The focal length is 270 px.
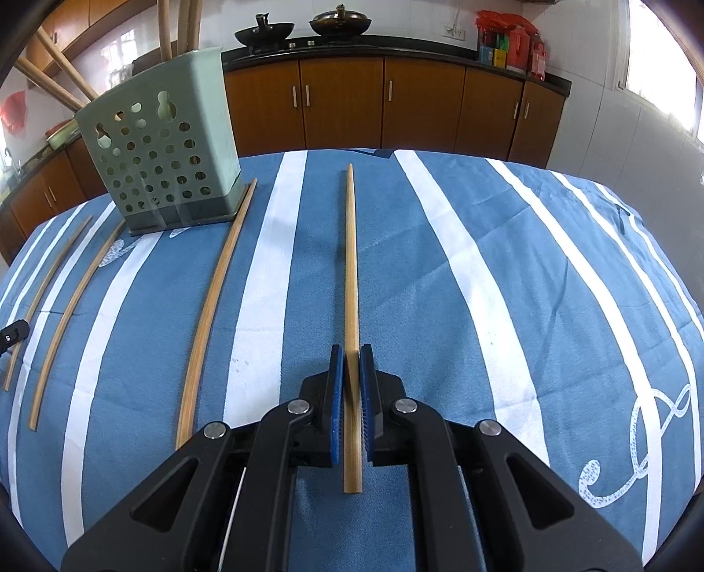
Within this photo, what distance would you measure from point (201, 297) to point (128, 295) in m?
0.073

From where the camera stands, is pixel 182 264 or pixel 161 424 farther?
pixel 182 264

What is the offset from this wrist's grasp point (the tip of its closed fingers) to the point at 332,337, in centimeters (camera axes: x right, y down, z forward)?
(-1.1, -1.0, 1.1)

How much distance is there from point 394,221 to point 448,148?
1376 millimetres

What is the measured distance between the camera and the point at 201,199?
7.54 inches

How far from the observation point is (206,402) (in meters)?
0.113

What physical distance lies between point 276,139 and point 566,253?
131.2cm

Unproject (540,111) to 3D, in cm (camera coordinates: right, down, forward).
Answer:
(110.1, -101.9, 105.8)

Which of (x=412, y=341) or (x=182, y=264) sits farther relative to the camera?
(x=182, y=264)

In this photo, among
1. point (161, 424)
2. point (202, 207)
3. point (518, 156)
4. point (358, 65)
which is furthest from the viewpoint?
point (518, 156)

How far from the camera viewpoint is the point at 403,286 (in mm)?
162

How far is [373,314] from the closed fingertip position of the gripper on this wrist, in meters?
0.030

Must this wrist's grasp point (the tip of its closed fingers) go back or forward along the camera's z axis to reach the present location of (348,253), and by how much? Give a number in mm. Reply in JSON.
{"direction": "forward", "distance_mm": 45}

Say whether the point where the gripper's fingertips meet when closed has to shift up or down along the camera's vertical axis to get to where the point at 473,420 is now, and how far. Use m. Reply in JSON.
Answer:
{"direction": "down", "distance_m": 0.027}

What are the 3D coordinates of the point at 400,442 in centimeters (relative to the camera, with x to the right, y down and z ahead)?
(1.4, 4.5, 6.8)

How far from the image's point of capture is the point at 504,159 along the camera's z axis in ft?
4.360

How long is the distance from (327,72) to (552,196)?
1.131 metres

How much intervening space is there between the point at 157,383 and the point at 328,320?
0.106 m

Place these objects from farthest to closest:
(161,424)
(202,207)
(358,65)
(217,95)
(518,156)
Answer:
(518,156)
(358,65)
(202,207)
(217,95)
(161,424)

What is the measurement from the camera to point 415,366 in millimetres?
128

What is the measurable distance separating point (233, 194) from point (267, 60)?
3.739 ft

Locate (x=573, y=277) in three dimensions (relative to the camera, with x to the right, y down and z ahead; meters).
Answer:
(0.183, -0.007, 0.169)

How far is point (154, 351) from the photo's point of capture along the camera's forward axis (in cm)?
12.8

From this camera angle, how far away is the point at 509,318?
5.70 inches

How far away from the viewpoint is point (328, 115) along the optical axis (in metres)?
1.103

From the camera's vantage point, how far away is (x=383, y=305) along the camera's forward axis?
0.500 feet

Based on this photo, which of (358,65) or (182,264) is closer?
(182,264)
